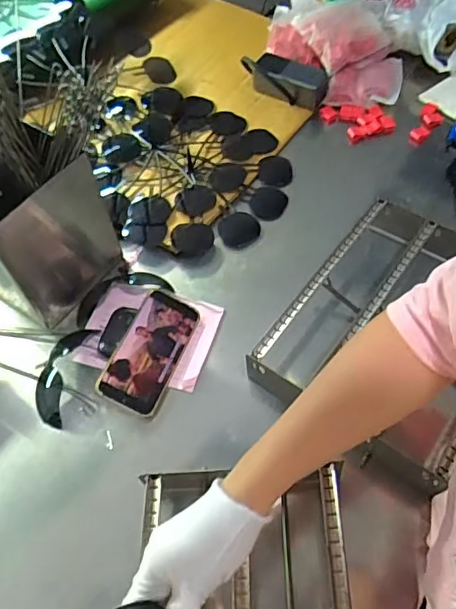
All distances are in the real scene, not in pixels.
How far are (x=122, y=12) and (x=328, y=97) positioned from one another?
1.497 feet

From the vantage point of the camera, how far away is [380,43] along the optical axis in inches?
36.20

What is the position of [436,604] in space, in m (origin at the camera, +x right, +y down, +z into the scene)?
(0.154, 0.222, 0.382)

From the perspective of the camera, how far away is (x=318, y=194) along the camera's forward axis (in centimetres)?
82.4

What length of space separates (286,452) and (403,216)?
417 millimetres

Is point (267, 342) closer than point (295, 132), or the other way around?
point (267, 342)

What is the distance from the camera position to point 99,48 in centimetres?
95.3

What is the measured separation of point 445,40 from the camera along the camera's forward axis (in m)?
0.959

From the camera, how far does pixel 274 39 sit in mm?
960

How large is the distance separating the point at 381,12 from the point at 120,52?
50.5cm

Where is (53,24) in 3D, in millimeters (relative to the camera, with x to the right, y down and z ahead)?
(-318, -512, 933)

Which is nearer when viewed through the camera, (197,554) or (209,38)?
(197,554)

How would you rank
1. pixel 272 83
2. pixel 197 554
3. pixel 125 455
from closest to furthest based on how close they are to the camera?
pixel 197 554, pixel 125 455, pixel 272 83

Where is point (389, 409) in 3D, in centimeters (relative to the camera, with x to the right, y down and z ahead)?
(13.7, 8.9, 43.2)

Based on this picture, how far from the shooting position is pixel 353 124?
89.2 cm

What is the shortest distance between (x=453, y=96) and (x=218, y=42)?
0.466 m

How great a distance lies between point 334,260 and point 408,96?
0.459 m

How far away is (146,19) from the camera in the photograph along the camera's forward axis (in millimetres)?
1032

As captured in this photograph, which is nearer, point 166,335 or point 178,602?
point 178,602

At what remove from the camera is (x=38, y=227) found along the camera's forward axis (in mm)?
744

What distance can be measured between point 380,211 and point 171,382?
0.372 m

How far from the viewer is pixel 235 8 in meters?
1.031

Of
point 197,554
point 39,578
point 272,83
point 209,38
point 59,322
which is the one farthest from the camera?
point 209,38
